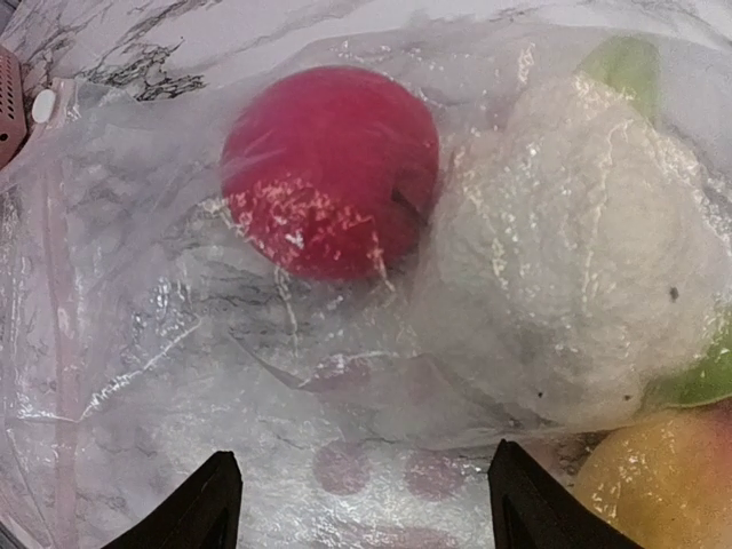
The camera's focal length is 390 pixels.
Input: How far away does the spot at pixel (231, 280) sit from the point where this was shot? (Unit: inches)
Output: About 7.3 inches
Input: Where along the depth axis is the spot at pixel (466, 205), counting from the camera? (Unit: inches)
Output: About 4.1 inches
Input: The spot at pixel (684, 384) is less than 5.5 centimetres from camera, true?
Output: No
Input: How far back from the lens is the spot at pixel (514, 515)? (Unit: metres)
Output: About 0.078 metres
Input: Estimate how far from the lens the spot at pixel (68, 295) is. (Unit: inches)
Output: About 8.5 inches
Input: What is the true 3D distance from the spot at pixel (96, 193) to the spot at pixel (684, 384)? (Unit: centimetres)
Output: About 31.9 centimetres
